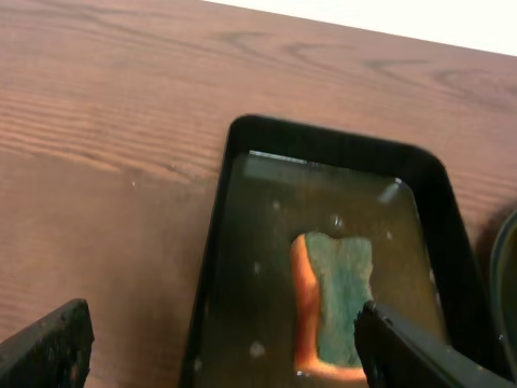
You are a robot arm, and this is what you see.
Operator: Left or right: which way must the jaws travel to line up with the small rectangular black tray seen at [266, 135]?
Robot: right
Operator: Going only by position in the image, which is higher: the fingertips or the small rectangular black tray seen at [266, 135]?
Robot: the small rectangular black tray seen at [266, 135]
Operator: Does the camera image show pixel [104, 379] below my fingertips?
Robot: yes
